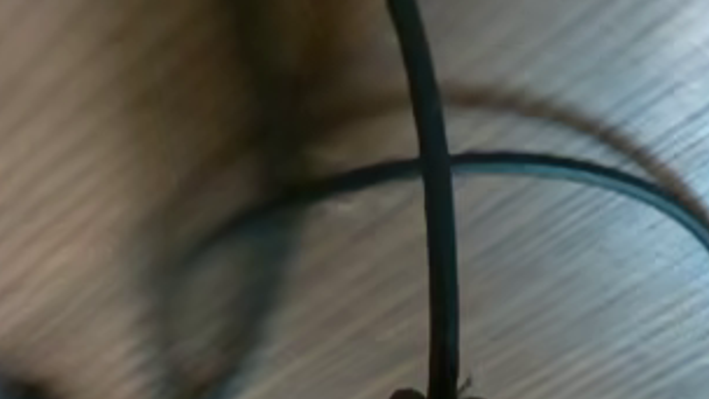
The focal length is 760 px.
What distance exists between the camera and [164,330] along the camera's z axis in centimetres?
15.2

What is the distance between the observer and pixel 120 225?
0.460 ft

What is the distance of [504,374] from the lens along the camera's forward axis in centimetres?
14.6

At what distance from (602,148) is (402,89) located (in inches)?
1.32

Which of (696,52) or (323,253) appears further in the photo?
(323,253)

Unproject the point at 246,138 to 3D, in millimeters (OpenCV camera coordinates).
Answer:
(-17, -10, 127)

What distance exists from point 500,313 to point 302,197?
4.2 centimetres

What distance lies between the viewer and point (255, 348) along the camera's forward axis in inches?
5.95

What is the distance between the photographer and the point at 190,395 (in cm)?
16.0

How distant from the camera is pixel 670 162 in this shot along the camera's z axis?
117mm

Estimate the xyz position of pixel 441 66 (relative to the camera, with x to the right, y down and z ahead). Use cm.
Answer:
(1.4, -2.0, 11.5)

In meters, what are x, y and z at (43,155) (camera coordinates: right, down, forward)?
(-0.052, -0.008, 0.135)

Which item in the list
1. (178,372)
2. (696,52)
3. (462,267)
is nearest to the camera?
(696,52)

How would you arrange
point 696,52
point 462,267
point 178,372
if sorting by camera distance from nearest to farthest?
point 696,52 < point 462,267 < point 178,372

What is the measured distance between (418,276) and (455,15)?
0.160 ft

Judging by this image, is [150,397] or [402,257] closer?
[402,257]

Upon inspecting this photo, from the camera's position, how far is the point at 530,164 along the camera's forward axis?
12.1 centimetres

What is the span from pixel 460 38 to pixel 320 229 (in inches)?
1.68

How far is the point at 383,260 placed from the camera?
0.14 metres

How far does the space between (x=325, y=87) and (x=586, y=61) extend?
0.04 meters

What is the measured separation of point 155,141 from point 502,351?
0.239ft

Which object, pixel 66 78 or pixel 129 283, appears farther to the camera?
pixel 129 283

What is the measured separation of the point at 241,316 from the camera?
147mm
